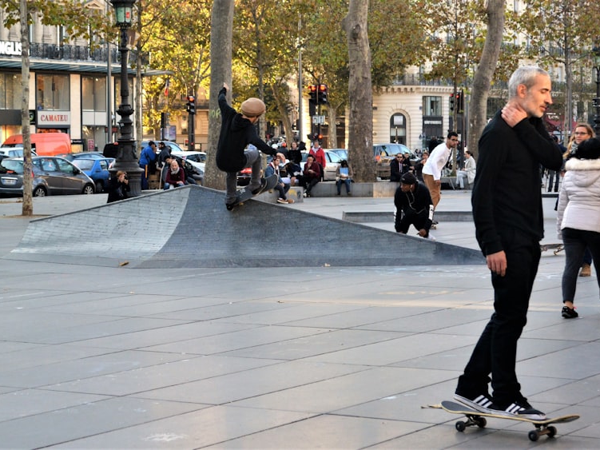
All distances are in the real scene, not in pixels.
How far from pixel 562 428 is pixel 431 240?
818cm

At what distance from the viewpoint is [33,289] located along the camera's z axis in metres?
12.1

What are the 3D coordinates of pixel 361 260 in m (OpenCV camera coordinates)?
(0.76, 0.44, 13.95)

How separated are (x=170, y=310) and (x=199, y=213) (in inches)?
165

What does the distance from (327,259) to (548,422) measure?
338 inches

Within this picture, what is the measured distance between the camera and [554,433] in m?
5.54

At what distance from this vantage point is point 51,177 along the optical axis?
37706mm

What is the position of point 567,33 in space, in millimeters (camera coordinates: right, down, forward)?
(13247, -9451, 55790)

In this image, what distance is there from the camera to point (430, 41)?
5801 cm

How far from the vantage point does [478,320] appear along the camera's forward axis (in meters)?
9.41

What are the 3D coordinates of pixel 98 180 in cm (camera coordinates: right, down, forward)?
(-731, -162, 4084)

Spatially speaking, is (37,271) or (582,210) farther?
(37,271)

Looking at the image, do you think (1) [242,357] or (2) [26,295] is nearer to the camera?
(1) [242,357]

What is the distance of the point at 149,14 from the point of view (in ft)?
218

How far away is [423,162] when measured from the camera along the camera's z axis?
31237 mm

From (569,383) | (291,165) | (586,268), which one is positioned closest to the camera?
(569,383)

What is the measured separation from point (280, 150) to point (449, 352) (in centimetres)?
3244

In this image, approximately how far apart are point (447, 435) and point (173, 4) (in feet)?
190

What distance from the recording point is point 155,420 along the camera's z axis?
237 inches

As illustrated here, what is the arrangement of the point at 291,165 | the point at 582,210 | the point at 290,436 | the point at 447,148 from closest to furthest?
the point at 290,436, the point at 582,210, the point at 447,148, the point at 291,165

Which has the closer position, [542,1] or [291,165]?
[291,165]

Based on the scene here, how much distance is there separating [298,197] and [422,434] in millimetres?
25270

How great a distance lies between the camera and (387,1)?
209ft
